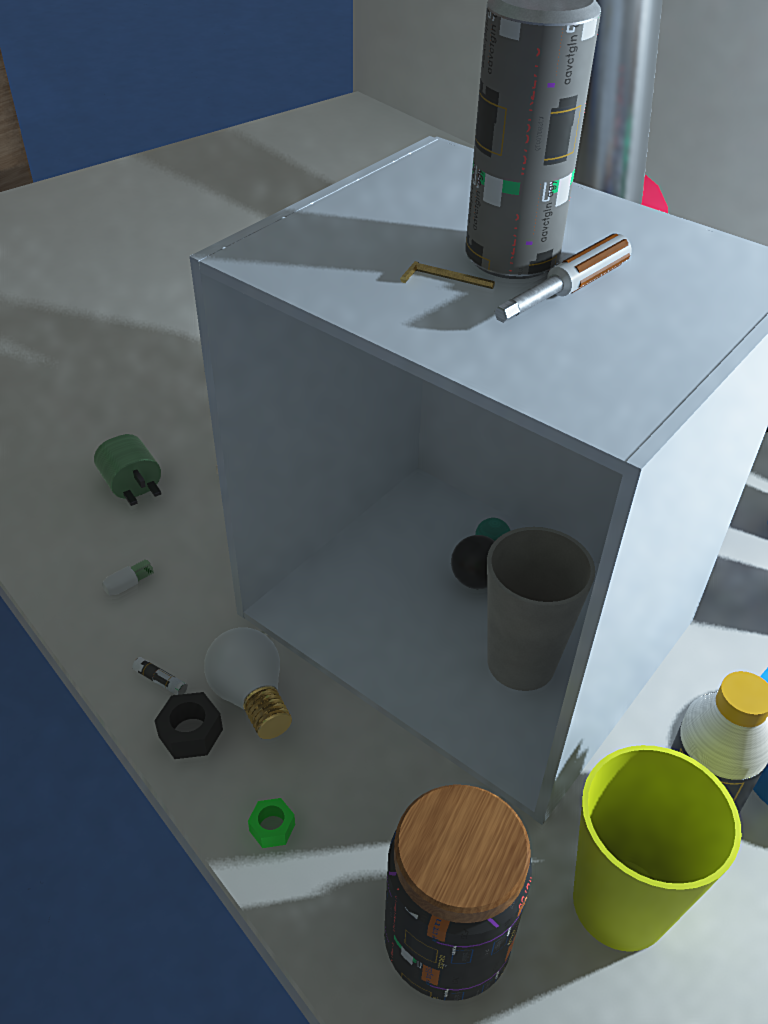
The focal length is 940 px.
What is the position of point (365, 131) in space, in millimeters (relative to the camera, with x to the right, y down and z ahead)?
(-28, -577, 1424)

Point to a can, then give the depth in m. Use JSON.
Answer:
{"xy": [528, 132], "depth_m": 0.453}

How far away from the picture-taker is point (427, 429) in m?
0.82

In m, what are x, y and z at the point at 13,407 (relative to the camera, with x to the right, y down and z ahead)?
(-0.362, -0.102, 0.917)

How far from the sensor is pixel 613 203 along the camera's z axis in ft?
1.91

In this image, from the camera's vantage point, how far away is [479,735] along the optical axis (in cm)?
65.0

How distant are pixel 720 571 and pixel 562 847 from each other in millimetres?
293

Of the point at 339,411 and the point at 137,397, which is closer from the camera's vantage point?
the point at 339,411

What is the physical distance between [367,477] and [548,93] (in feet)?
1.29

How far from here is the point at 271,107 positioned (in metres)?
3.28

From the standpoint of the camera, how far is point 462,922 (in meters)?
0.46

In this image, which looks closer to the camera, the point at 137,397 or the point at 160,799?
the point at 160,799

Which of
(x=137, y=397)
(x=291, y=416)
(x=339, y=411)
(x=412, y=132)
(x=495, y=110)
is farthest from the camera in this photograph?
(x=412, y=132)

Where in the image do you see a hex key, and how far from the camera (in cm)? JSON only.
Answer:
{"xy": [446, 274], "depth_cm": 50.9}

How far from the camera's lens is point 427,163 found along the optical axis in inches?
24.35

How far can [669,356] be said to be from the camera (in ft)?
1.51

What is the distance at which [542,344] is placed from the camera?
1.532 feet

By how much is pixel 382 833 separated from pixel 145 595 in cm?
27.4

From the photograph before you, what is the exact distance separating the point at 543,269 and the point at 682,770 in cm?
28.9
